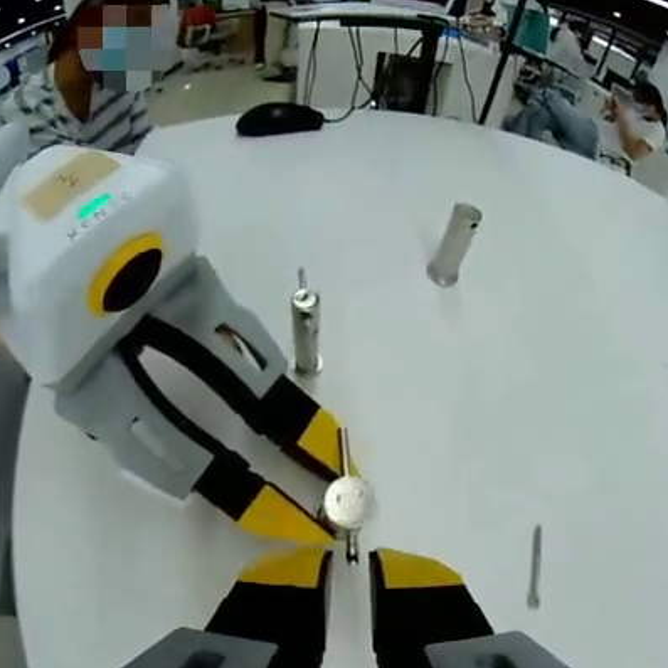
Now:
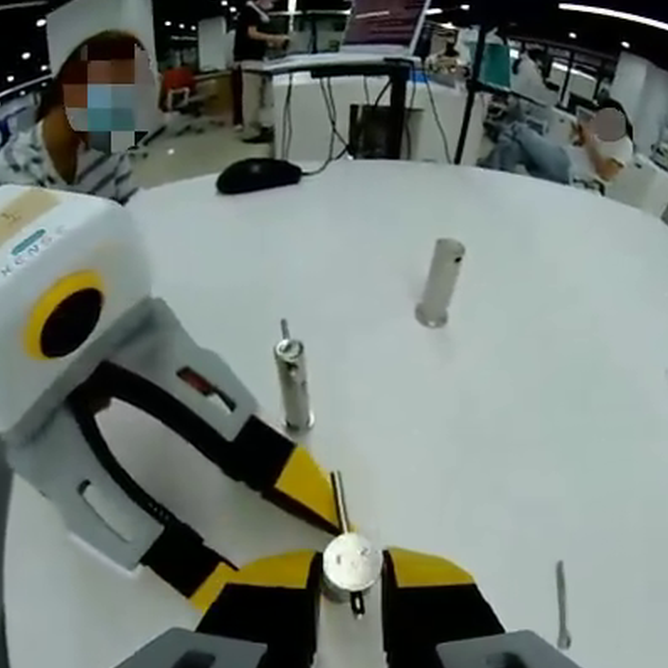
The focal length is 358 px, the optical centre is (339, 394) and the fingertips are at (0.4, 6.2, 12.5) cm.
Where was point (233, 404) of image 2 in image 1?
[264, 362]
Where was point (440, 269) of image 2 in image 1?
[455, 232]
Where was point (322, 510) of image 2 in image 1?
[330, 462]
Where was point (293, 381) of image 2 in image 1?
[307, 329]
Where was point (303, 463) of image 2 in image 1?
[323, 423]
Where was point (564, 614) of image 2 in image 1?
[536, 578]
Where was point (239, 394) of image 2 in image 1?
[272, 354]
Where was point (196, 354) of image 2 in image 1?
[234, 312]
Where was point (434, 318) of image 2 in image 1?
[446, 277]
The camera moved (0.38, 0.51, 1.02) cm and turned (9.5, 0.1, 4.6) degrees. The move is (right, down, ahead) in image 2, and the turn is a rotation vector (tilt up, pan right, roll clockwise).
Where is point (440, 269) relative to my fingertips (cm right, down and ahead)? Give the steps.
Match in image 1: (455, 232)
Lens distortion: too large to triangulate
Depth ≈ 21.5 cm
Right of the camera ≈ 6.5 cm
Down from the camera ≈ -8.1 cm
Offset = (right, down, depth) - fingertips = (6.5, -8.1, 21.5) - (0.4, 6.2, 12.5) = (6.1, -14.3, 9.0) cm
If I closed now, would that point be between the fingertips? no
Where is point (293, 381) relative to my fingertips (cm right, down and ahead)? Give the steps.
Match in image 1: (307, 329)
Lens distortion: too large to triangulate
Depth ≈ 15.9 cm
Right of the camera = (x - centre x) × depth / focal length = (293 - 339) × 15.9 / 358 = -2.0 cm
Down from the camera = (y - centre y) × depth / focal length = (381 - 394) × 15.9 / 358 = -0.6 cm
Offset = (right, down, depth) - fingertips = (-2.0, -0.6, 15.9) - (0.4, 6.2, 12.5) = (-2.4, -6.8, 3.4) cm
If I closed now, would that point be between the fingertips? no
